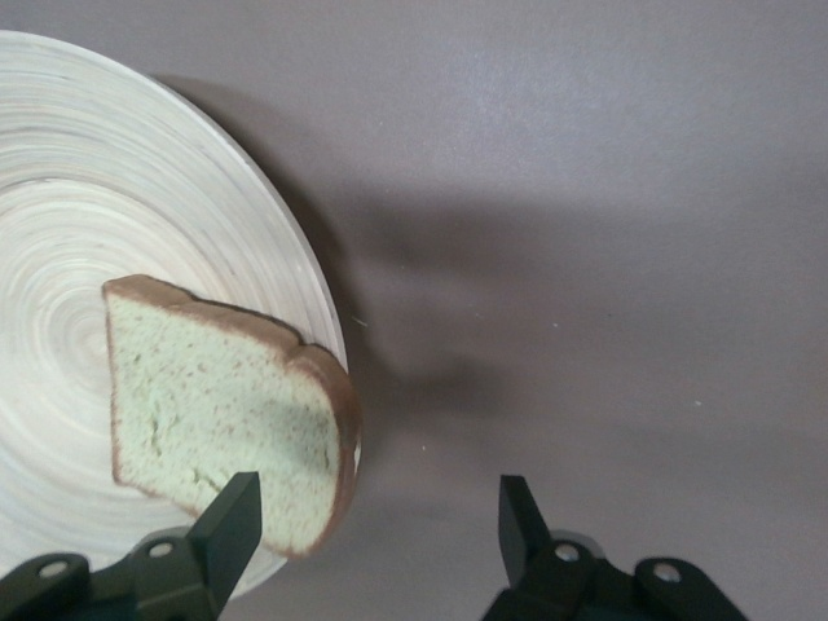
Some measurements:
1. How deep is the plate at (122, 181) relative to the fingertips, in the gripper's pointing direction? Answer in cm. Number only.
9.1
2. is the bread on the gripper's right side
No.
3. How far ahead of your fingertips is the bread, counting only the way the gripper faces? Answer in cm. Number only.
7.0
4. can u tell if the plate is left or right of gripper
left
